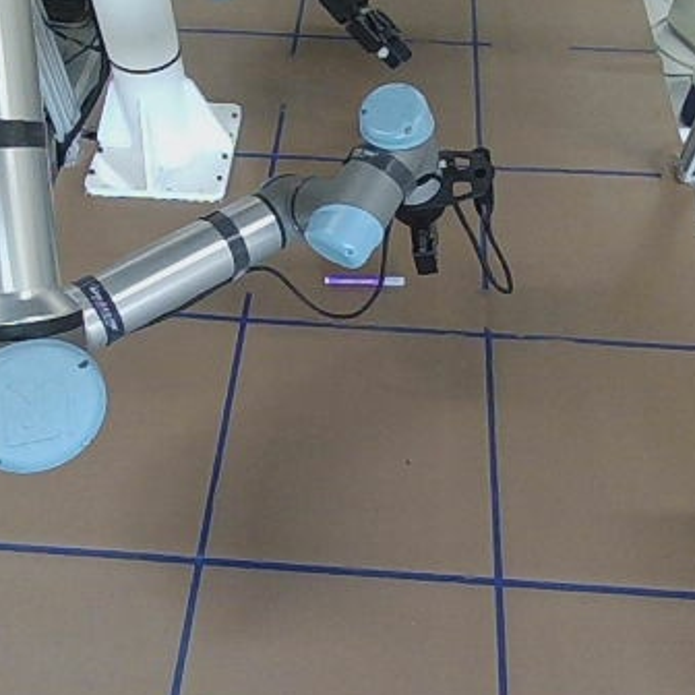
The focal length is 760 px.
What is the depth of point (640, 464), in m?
1.11
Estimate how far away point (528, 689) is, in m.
0.93
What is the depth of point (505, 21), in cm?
176.2
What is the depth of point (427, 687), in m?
0.93
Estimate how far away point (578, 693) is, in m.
0.93
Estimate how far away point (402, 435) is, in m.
1.13
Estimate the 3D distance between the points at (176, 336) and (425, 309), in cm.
40.8
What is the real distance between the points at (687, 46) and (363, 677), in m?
1.67
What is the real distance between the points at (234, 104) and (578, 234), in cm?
73.1
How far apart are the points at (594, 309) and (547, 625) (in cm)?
53.5
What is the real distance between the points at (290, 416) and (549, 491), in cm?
39.0
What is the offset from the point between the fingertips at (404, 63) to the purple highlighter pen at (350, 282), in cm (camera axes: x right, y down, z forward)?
-9.5, 39.1, -5.4
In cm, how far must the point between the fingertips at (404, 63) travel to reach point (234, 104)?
39.0
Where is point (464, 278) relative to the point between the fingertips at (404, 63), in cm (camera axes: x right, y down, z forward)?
10.0, 38.2, -3.7
